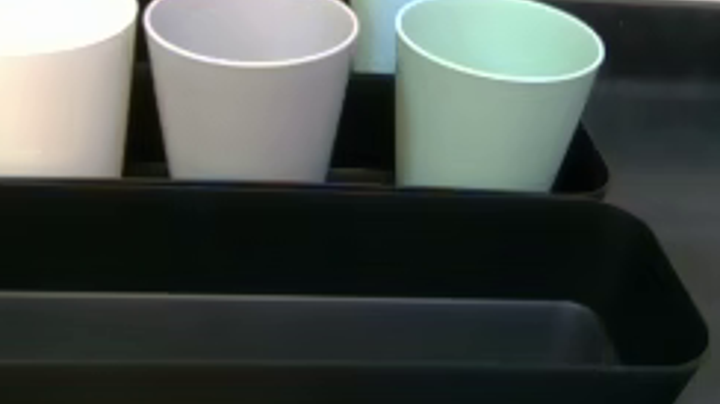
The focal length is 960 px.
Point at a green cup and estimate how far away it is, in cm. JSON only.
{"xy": [497, 116], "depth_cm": 32.3}
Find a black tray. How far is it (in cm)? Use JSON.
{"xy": [39, 317], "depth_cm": 32.7}
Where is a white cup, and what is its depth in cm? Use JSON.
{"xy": [7, 7], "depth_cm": 35.3}
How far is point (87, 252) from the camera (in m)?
0.328
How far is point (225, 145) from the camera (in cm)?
33.7
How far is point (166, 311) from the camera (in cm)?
33.5
